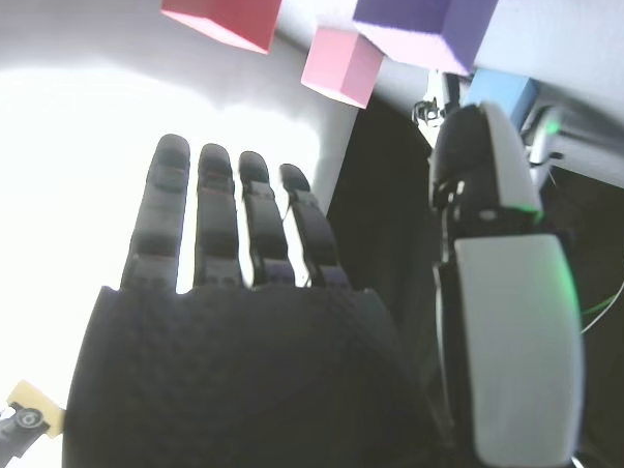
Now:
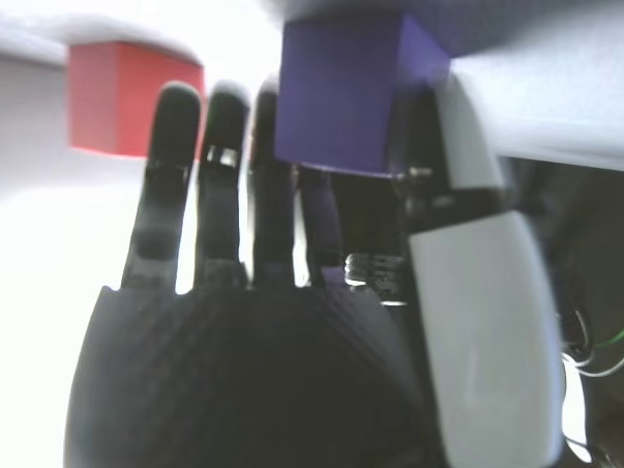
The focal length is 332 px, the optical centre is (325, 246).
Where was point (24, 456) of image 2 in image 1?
[24, 313]
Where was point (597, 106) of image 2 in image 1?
[613, 65]
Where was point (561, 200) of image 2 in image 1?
[566, 209]
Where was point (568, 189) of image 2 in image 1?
[575, 200]
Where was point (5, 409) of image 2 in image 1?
[18, 264]
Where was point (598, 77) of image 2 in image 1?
[616, 17]
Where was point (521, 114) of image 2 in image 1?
[547, 76]
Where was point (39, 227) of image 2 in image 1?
[85, 102]
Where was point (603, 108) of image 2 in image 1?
[618, 68]
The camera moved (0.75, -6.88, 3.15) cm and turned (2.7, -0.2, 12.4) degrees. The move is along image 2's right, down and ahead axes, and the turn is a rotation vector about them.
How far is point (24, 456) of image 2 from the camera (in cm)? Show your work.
Match in image 1: (24, 313)
Lens distortion: too large to triangulate
Depth ≈ 38.0 cm
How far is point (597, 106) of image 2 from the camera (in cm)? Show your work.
Match in image 1: (613, 65)
Lens distortion: too large to triangulate
Depth ≈ 17.9 cm
